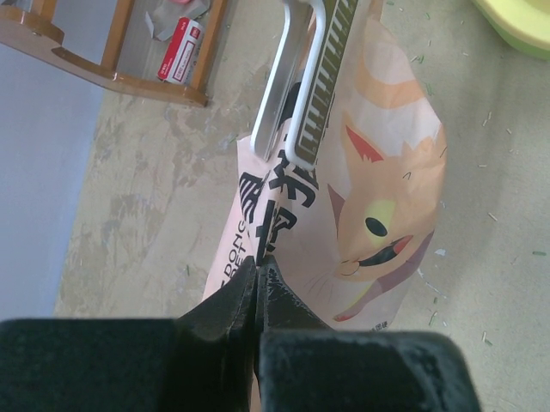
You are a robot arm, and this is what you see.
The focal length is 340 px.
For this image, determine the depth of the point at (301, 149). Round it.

0.12 m

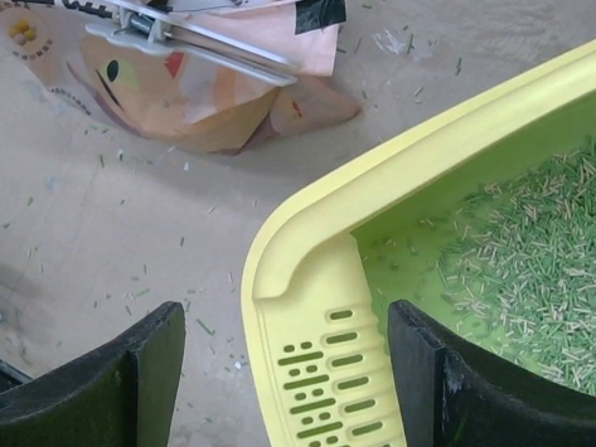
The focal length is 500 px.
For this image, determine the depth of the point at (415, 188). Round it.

0.22 m

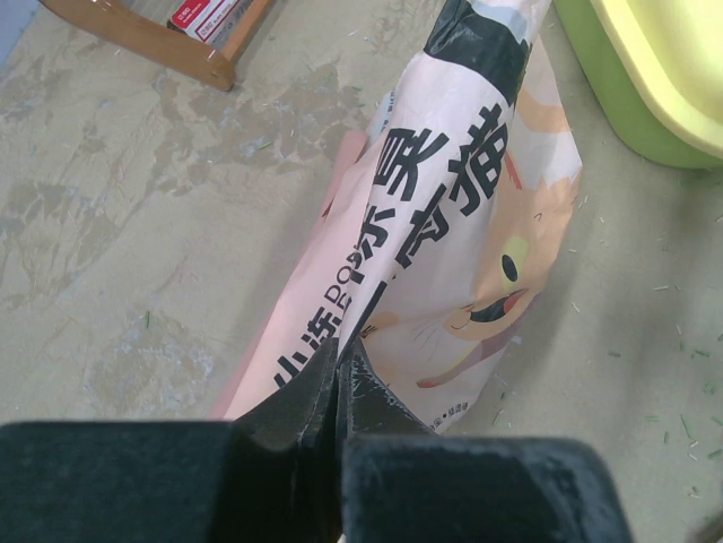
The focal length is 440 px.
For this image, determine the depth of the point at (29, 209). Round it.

0.34 m

